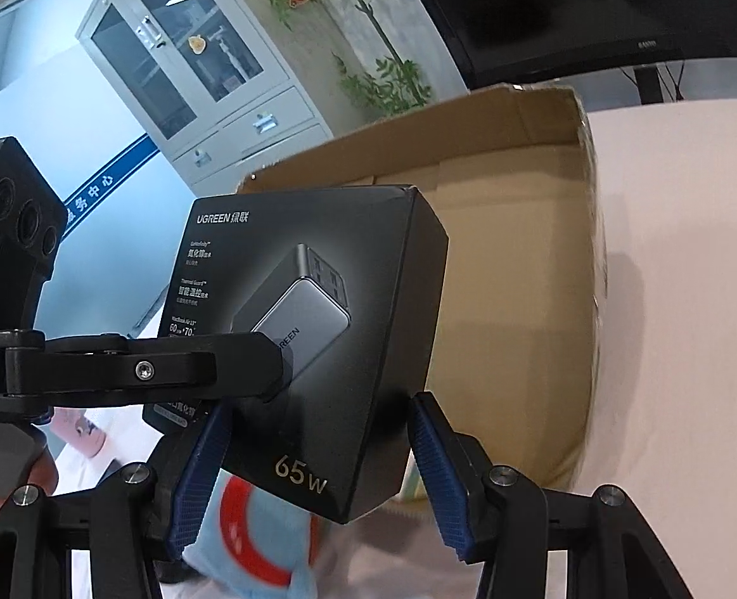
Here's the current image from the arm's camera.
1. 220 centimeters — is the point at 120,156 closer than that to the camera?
Yes.
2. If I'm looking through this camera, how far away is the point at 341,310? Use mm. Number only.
110
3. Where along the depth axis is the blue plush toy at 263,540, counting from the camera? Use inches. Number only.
8.7
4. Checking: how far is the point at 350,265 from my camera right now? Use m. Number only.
0.116
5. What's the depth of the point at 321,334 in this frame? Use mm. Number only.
112
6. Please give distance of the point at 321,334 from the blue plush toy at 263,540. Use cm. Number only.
19.6
